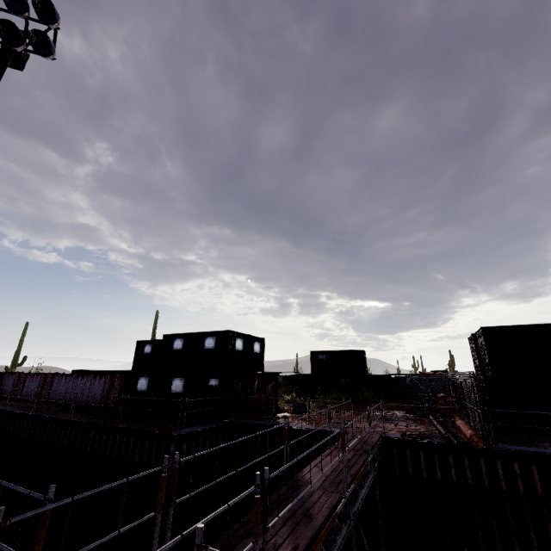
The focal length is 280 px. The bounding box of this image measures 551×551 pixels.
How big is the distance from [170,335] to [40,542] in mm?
18737

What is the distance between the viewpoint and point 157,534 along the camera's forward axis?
353 centimetres

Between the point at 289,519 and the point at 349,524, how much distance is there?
6.26 ft

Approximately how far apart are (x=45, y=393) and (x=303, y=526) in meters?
24.5

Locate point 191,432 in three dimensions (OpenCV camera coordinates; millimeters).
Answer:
(-3771, 7058, 12375)

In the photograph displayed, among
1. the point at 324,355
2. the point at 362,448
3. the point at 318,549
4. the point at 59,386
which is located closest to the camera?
the point at 318,549

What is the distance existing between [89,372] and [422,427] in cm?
2123

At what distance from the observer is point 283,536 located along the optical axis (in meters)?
4.45

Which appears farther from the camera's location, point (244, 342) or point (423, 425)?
point (244, 342)

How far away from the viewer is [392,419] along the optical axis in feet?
54.7

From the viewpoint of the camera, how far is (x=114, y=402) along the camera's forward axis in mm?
17422

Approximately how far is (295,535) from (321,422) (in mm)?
11199

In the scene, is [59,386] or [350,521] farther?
[59,386]

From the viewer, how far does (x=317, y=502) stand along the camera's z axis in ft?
18.7

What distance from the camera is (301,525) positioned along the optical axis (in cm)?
483

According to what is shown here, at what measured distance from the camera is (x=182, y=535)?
2166 millimetres

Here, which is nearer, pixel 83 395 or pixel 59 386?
pixel 83 395

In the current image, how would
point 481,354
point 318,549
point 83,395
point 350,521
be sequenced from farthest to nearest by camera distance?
point 83,395, point 481,354, point 350,521, point 318,549

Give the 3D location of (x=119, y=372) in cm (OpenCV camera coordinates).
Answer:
(-1026, 636, 1809)

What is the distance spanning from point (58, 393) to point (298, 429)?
18217 millimetres

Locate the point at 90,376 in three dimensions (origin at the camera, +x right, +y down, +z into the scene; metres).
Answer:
(-12.83, 7.03, 19.14)

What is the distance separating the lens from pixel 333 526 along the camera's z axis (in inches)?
204

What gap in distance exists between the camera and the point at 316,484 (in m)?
6.63
